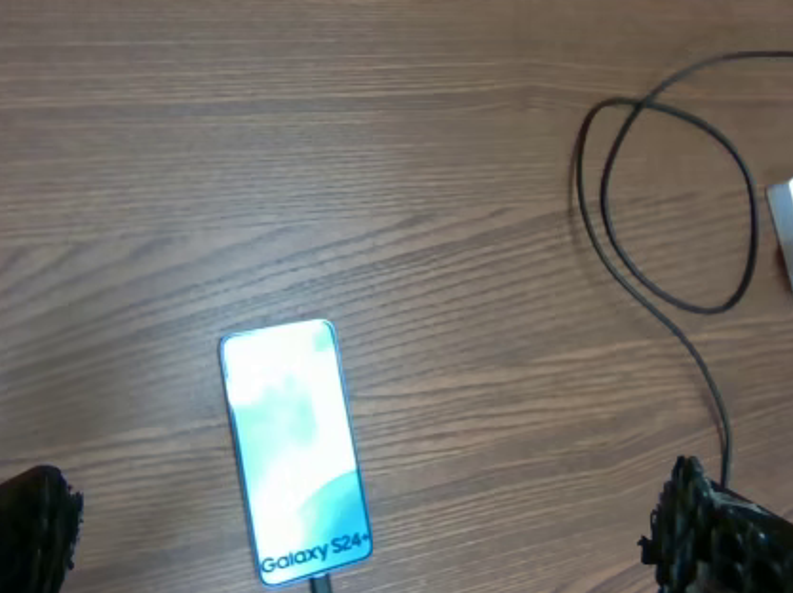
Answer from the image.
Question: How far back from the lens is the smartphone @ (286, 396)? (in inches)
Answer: 15.9 inches

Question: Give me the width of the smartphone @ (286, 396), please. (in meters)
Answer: 0.073 meters

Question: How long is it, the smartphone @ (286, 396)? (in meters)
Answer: 0.158 meters

